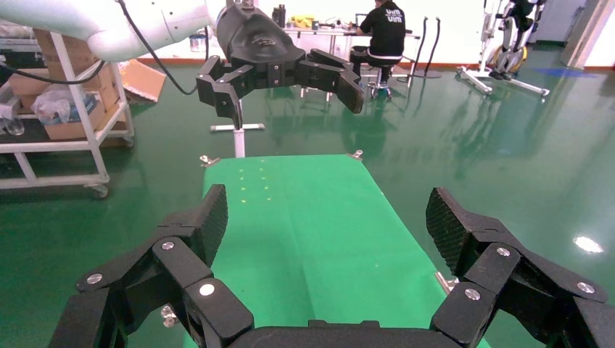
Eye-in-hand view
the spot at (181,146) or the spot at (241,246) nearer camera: The spot at (241,246).
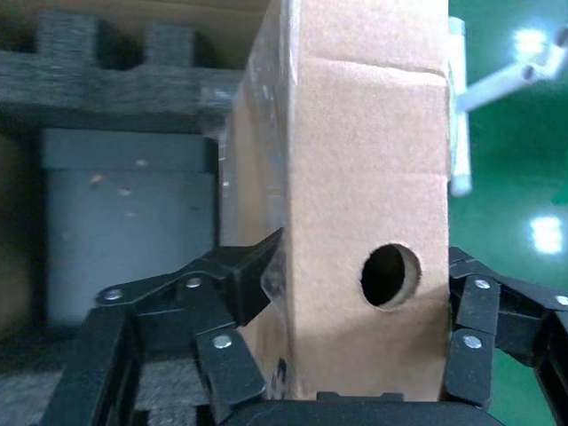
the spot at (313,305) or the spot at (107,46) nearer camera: The spot at (313,305).
